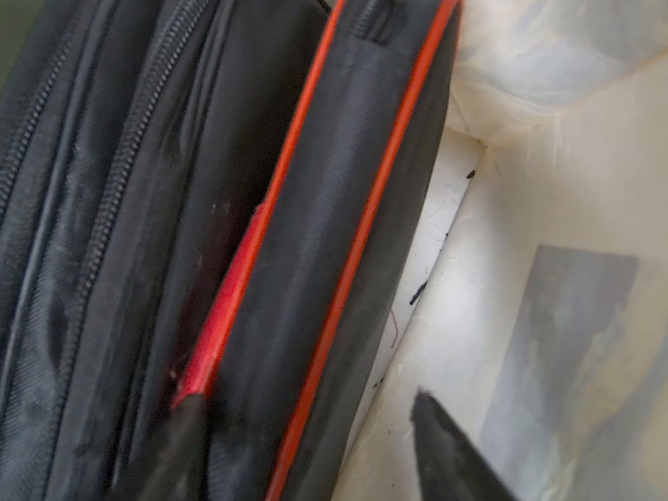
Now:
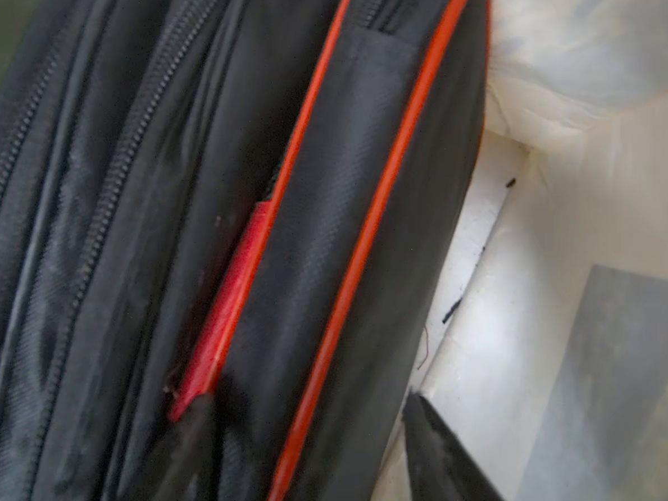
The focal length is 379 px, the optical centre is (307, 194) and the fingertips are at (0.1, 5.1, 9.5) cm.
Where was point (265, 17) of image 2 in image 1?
[249, 21]
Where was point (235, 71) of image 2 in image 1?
[225, 72]
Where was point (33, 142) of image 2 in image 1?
[43, 134]
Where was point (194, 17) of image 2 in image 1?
[185, 21]
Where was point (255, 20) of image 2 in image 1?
[241, 24]
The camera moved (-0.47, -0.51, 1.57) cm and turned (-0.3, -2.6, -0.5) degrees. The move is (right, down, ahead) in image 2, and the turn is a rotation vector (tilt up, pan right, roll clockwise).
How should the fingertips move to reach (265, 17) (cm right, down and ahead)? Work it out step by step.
Match in image 1: (249, 21)
Lens distortion: small
Corrected for the turn = (249, 21) rotated by (0.3, 2.6, 0.5) degrees = (268, 19)
Parallax in x = 268 - 265 = 3 px, too small to triangulate
Depth by eye ≈ 9.2 cm
Right of the camera ≈ -1.0 cm
Down from the camera ≈ -4.0 cm
Offset = (right, down, depth) - fingertips = (-1.0, -4.0, 9.2) - (0.1, 5.1, 9.5) = (-1.1, -9.1, -0.3) cm
Between the fingers? no
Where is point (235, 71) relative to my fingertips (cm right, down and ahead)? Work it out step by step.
Match in image 1: (225, 72)
Lens distortion: small
Corrected for the turn = (225, 72) rotated by (0.3, 2.6, 0.5) degrees = (244, 70)
Parallax in x = 244 - 235 = 9 px, too small to triangulate
Depth by eye ≈ 8.7 cm
Right of the camera ≈ -1.7 cm
Down from the camera ≈ -2.6 cm
Offset = (right, down, depth) - fingertips = (-1.7, -2.6, 8.7) - (0.1, 5.1, 9.5) = (-1.8, -7.7, -0.8) cm
Between the fingers? no
